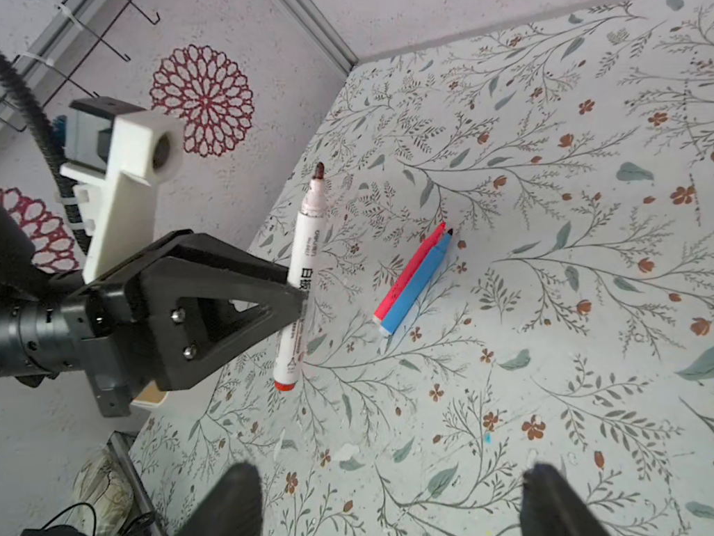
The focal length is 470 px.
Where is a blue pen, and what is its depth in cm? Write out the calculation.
Pixel: (421, 283)
Endpoints: (384, 334), (452, 233)
Span in pixels = √((452 − 384)² + (334 − 233)²) = 122 px
True span ≈ 11.9 cm
Distance from the camera = focal length × true span / span in pixels = 470 × 11.9 / 122 = 45.8 cm
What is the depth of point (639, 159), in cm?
39.8
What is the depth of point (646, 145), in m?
0.399
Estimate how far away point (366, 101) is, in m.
0.777
